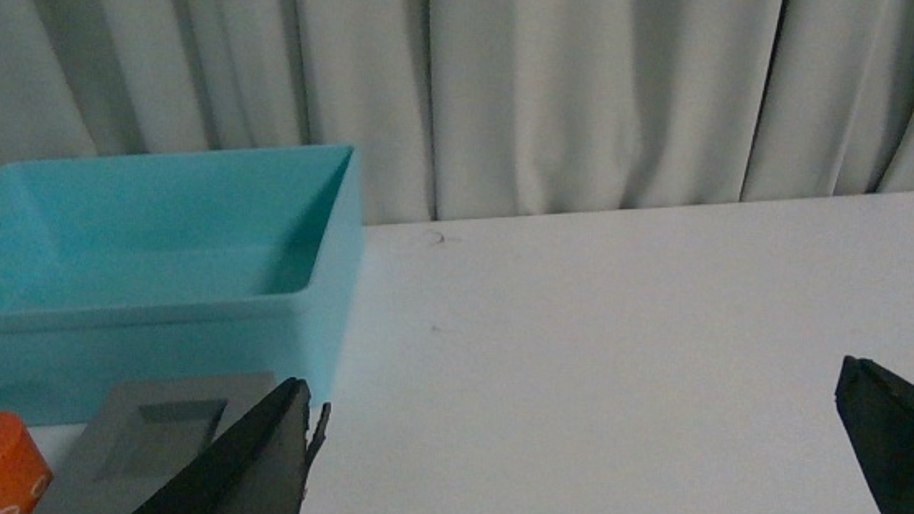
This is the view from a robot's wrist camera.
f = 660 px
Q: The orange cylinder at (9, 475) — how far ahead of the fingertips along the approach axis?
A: In the gripper's forward direction, the gap from the tips to the orange cylinder at (9, 475) measures 14.8 cm.
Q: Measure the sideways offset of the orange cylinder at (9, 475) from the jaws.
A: Measured sideways from the fingers, the position of the orange cylinder at (9, 475) is 25.5 cm left.
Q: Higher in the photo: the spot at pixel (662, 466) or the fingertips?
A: The fingertips are higher in the photo.
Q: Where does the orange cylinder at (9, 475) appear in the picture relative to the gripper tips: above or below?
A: In the picture, the orange cylinder at (9, 475) is below the gripper tips.
